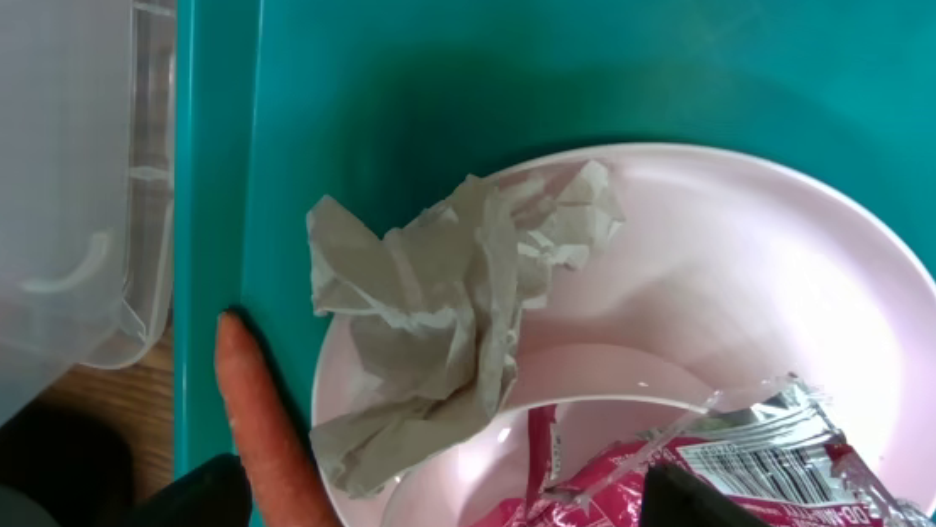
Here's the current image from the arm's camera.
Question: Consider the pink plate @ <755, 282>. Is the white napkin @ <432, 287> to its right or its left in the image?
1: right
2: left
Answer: 2

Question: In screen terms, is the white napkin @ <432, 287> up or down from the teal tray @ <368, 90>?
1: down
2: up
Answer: 1

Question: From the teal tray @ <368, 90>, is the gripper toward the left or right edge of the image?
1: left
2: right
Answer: 2

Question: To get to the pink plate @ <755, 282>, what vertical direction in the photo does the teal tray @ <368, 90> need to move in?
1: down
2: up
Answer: 1

